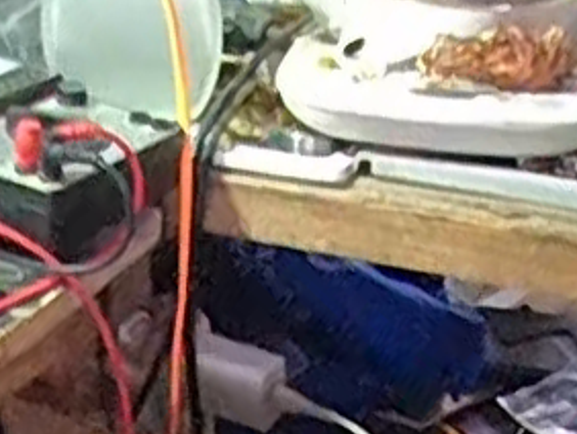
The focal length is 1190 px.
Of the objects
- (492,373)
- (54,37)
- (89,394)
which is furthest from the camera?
(492,373)

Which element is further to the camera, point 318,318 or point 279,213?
point 318,318

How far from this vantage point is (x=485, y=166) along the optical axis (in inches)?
22.57

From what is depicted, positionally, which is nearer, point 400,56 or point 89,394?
point 89,394

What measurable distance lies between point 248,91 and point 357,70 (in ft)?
0.262

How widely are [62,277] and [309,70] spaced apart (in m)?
0.189

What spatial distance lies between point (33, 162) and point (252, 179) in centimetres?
12.9

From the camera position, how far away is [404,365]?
88.9 cm

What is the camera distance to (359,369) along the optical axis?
2.978 feet

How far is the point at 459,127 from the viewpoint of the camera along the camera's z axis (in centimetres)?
57.8

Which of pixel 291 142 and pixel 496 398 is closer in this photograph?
pixel 291 142

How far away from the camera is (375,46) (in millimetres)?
642

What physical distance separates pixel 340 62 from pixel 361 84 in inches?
1.41

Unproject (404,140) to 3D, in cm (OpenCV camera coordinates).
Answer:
(5.6, -3.7, 58.2)

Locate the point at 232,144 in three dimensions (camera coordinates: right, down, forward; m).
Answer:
(-0.029, -0.037, 0.603)

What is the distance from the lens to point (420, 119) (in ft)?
1.904

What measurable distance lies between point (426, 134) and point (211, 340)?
171mm

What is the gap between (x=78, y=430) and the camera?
0.554m

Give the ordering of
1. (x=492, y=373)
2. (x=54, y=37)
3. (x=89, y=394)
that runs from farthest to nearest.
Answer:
(x=492, y=373)
(x=54, y=37)
(x=89, y=394)

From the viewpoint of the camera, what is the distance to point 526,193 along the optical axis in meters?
0.564

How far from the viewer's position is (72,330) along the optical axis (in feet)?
1.813

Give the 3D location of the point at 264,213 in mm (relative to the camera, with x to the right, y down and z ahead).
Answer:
(-12, -1, 587)

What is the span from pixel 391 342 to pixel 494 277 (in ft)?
1.072
